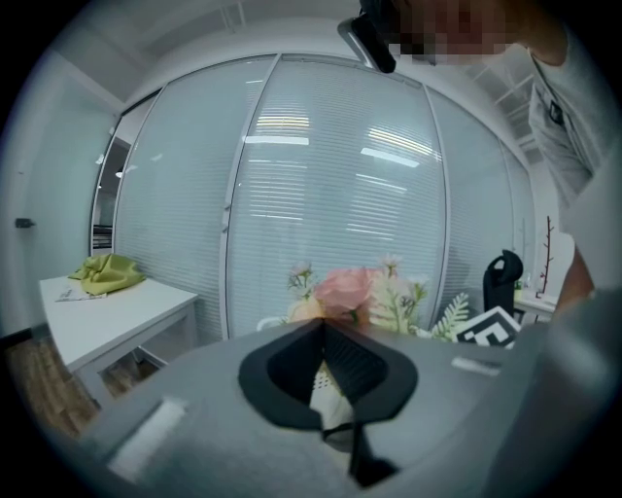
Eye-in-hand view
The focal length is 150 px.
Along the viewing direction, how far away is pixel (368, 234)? 0.66 m
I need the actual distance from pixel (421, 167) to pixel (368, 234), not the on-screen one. 0.52 m
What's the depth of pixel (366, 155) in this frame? 0.64 m
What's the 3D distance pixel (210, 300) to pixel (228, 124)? 0.94 m
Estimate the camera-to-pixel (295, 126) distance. 0.62 m
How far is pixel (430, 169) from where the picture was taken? 0.66 m
